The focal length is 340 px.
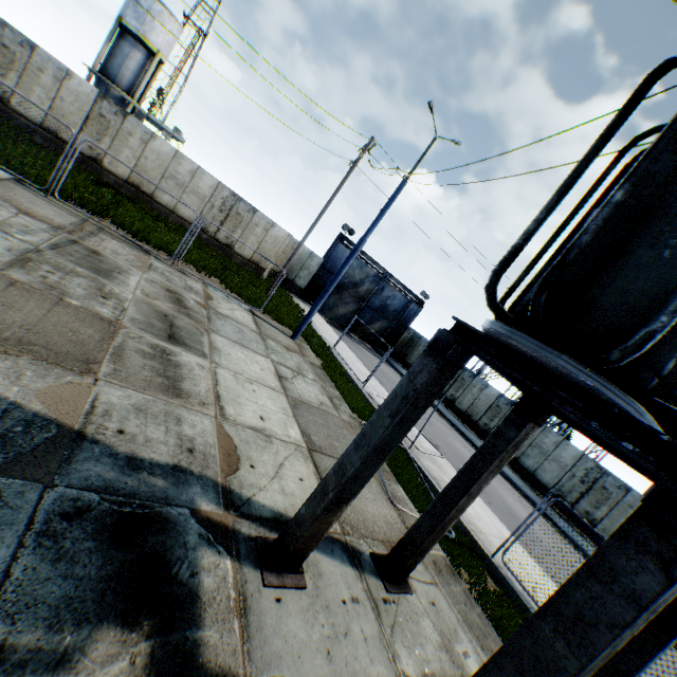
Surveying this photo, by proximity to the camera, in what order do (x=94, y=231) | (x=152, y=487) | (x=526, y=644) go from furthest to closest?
(x=94, y=231)
(x=152, y=487)
(x=526, y=644)

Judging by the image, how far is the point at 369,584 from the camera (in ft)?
16.0

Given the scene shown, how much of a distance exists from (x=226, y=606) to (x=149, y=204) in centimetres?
1993

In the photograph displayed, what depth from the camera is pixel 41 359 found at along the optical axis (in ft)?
15.1

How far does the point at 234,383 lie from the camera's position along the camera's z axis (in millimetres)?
7547

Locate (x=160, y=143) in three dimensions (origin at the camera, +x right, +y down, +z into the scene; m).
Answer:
(-9.13, -10.00, 17.34)

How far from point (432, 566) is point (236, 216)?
64.2ft

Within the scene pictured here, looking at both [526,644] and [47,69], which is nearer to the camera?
[526,644]

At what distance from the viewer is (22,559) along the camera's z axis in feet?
8.84

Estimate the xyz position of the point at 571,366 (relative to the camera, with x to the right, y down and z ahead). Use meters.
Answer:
(1.57, 0.19, 2.27)

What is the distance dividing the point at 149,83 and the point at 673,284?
1667 inches

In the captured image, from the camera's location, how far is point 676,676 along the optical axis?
9.70m

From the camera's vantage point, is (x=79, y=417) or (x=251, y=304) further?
(x=251, y=304)

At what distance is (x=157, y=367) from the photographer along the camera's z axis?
6172mm

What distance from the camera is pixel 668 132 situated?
2172 mm

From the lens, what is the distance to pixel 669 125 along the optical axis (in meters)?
2.17

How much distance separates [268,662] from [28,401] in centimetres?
381

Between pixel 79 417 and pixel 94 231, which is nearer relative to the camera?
pixel 79 417

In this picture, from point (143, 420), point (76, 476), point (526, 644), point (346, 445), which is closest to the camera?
point (526, 644)

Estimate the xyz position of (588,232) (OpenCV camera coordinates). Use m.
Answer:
(1.68, -0.72, 2.28)

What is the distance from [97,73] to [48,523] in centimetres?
3772

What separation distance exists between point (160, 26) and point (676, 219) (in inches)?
1565

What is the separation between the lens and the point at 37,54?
47.8ft
